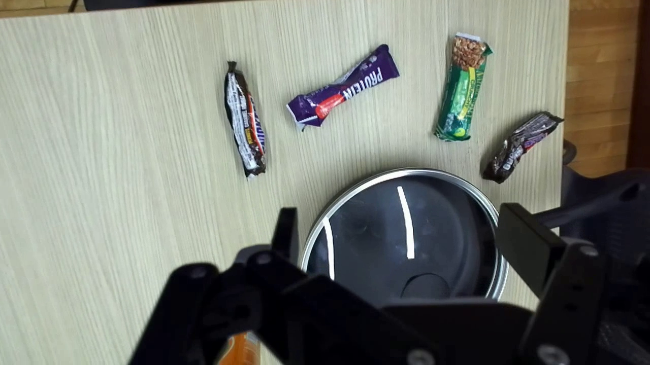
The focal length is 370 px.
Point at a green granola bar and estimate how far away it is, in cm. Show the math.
Position in the image: (462, 88)
Opposite edges: (452, 140), (475, 36)
Apparent size = sqrt((475 - 452)^2 + (140 - 36)^2) = 107 px
Physical size ≈ 13.4 cm
Distance from the camera = focal length * physical size / apparent size = 370 * 13.4 / 107 = 46.3 cm
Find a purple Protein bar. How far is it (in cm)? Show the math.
Position in the image: (345, 86)
Opposite edges: (293, 120), (393, 59)
Apparent size = sqrt((393 - 293)^2 + (120 - 59)^2) = 117 px
Physical size ≈ 14.3 cm
Distance from the camera = focal length * physical size / apparent size = 370 * 14.3 / 117 = 45.2 cm
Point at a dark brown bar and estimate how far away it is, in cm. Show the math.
Position in the image: (523, 146)
Opposite edges: (487, 178), (550, 113)
Apparent size = sqrt((550 - 487)^2 + (178 - 113)^2) = 91 px
Physical size ≈ 12.1 cm
Distance from the camera = focal length * physical size / apparent size = 370 * 12.1 / 91 = 49.2 cm
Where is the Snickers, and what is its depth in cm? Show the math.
Position in the image: (246, 124)
Opposite edges: (228, 69), (260, 173)
Apparent size = sqrt((260 - 228)^2 + (173 - 69)^2) = 109 px
Physical size ≈ 12.4 cm
Distance from the camera = focal length * physical size / apparent size = 370 * 12.4 / 109 = 42.1 cm
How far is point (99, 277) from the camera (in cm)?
46.8
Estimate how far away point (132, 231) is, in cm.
46.2
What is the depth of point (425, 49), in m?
0.475
